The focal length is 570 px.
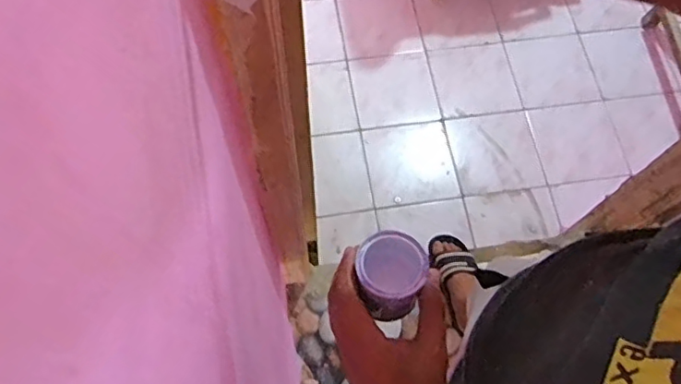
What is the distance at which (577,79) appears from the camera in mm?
2095

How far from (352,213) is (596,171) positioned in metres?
0.909

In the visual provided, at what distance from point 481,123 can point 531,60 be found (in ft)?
1.003

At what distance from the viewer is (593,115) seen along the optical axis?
6.861 feet

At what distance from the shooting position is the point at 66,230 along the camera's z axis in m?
0.240

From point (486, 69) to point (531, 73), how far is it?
0.535 feet

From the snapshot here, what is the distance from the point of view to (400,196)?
1964 mm

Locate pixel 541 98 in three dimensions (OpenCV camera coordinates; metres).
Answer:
(0.741, -0.346, 2.110)

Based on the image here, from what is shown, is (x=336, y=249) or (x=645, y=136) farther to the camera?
(x=645, y=136)

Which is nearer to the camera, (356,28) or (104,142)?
(104,142)

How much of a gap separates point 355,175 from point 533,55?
804 millimetres

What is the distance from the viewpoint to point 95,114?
0.863ft

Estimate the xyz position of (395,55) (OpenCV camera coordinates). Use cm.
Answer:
(20.9, -51.8, 217.2)

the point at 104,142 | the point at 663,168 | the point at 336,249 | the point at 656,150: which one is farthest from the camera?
the point at 656,150

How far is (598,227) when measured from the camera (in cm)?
154.1

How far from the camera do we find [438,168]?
6.579ft

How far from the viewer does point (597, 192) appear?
1.921 metres

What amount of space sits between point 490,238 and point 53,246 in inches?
71.45

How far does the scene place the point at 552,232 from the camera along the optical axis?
1941 millimetres

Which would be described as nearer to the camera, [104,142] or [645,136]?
[104,142]

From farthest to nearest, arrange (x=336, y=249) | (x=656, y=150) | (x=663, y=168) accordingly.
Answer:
(x=656, y=150) > (x=336, y=249) > (x=663, y=168)

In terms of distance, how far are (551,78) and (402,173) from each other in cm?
66.8

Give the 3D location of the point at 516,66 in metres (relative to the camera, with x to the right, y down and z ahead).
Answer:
(0.652, -0.464, 2.118)
